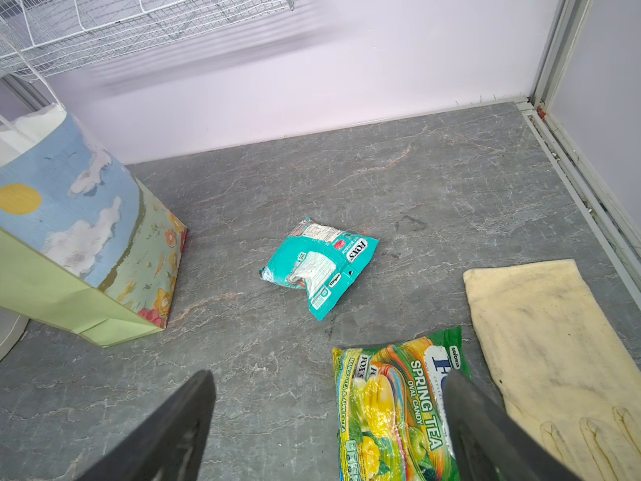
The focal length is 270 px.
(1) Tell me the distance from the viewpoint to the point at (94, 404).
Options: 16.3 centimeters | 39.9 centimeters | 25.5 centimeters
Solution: 39.9 centimeters
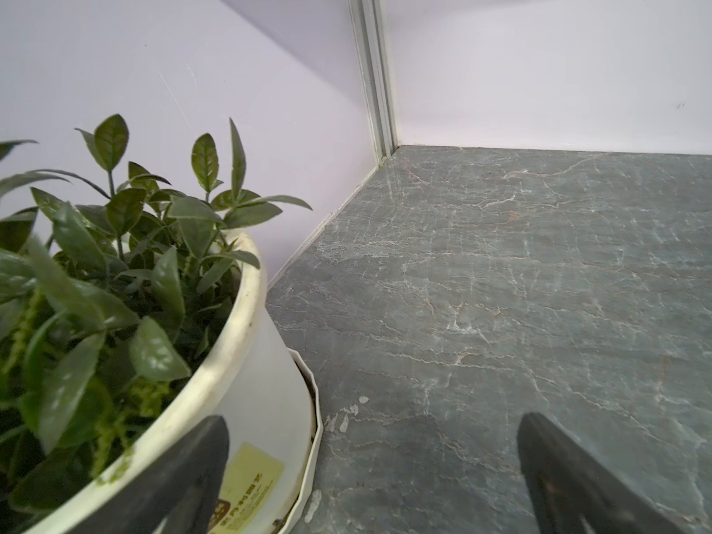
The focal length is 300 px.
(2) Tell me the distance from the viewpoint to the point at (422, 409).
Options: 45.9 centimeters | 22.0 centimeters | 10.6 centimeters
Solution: 22.0 centimeters
